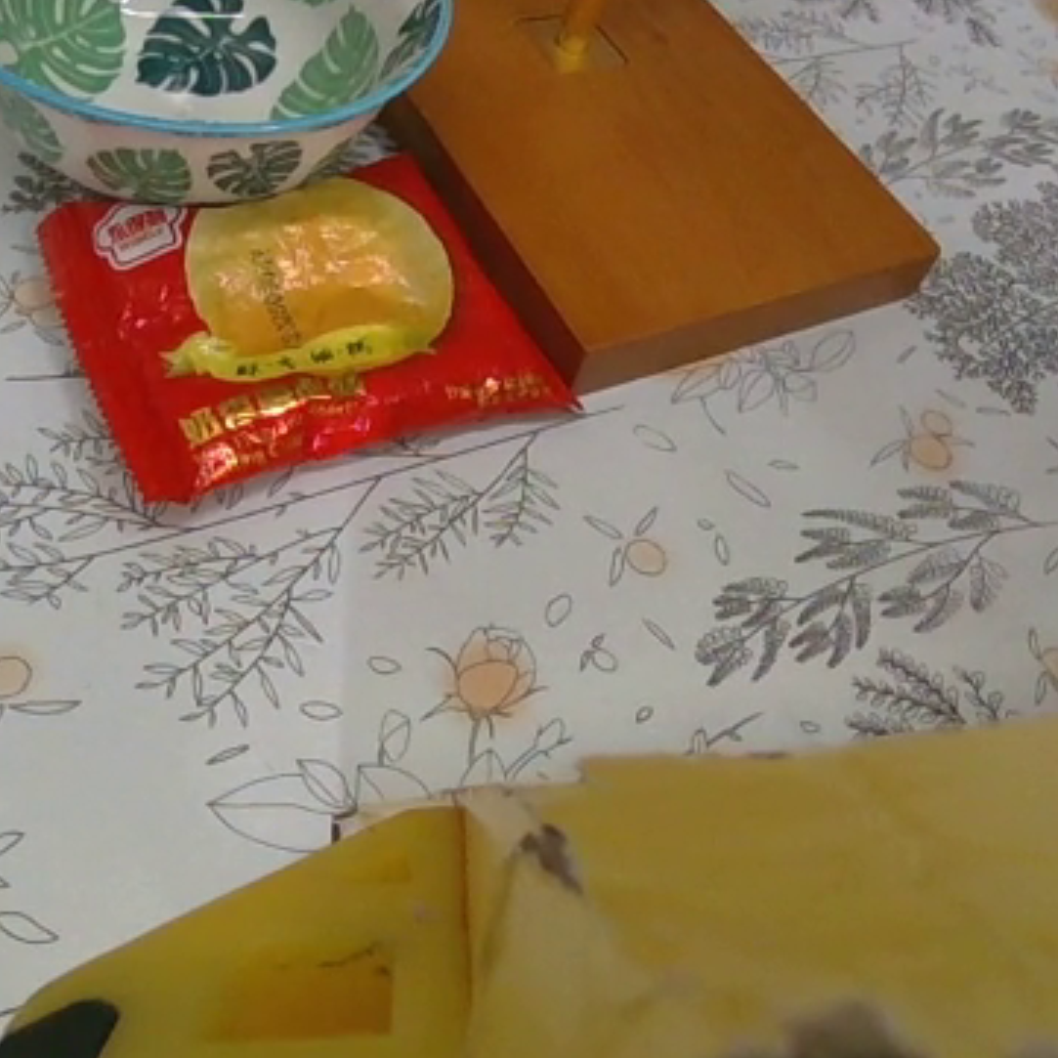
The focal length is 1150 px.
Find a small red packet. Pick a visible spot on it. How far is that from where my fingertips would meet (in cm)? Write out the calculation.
Where the fingertips would meet: at (480, 868), depth ≈ 9.4 cm
Small red packet: at (315, 323), depth ≈ 25.3 cm
Forward = object depth − fingertip depth = 25.3 − 9.4 = 15.9 cm
Right of the fingertips ≈ -3.4 cm
Down from the fingertips ≈ -6.2 cm
Distance = √(forward² + right² + down²) = √(15.9² + (-3.4)² + (-6.2)²) = 17.4 cm
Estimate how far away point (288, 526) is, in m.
0.237
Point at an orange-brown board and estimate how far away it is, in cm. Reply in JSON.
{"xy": [660, 206], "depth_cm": 29.7}
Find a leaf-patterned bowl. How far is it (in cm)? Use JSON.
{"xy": [177, 1], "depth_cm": 30.6}
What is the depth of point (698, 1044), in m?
0.061
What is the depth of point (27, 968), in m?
0.180
